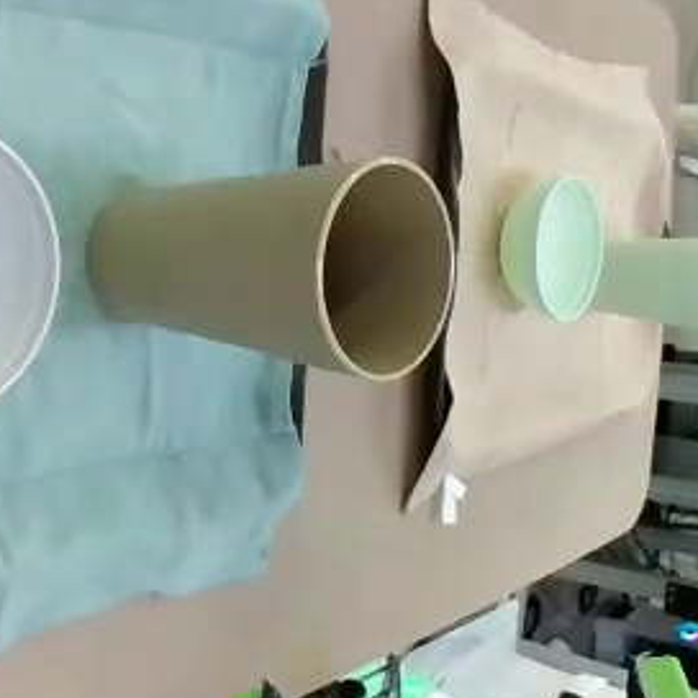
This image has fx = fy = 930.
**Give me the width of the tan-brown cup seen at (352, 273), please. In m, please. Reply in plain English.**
The breadth of the tan-brown cup seen at (352, 273) is about 0.069 m.

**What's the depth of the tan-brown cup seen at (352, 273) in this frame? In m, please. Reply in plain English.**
From the viewpoint of this photo, the tan-brown cup seen at (352, 273) is 0.408 m away.

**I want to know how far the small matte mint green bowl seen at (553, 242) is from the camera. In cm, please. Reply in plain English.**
From the viewpoint of this photo, the small matte mint green bowl seen at (553, 242) is 73.2 cm away.

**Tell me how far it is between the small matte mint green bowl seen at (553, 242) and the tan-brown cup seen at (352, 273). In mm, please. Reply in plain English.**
Going straight from the small matte mint green bowl seen at (553, 242) to the tan-brown cup seen at (352, 273) covers 361 mm.

